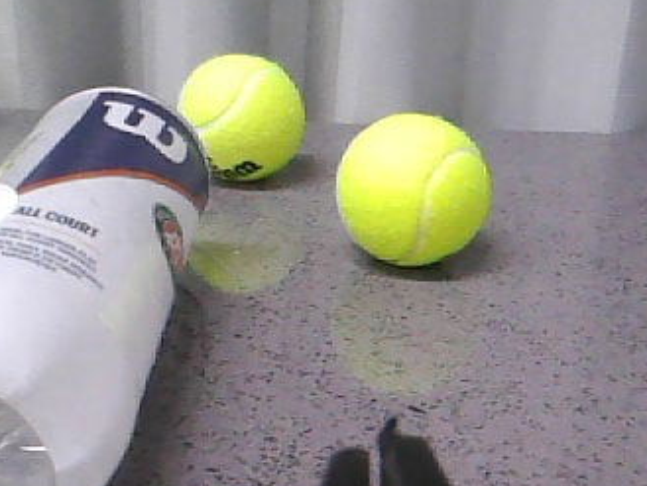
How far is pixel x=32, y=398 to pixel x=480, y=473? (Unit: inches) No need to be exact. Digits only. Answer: 5
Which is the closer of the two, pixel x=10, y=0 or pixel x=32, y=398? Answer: pixel x=32, y=398
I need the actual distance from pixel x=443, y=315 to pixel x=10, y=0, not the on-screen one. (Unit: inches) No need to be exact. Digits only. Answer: 15
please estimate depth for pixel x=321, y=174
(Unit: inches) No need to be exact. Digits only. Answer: 22
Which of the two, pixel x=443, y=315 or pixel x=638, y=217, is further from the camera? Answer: pixel x=638, y=217
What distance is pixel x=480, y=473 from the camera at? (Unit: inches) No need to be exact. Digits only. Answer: 11
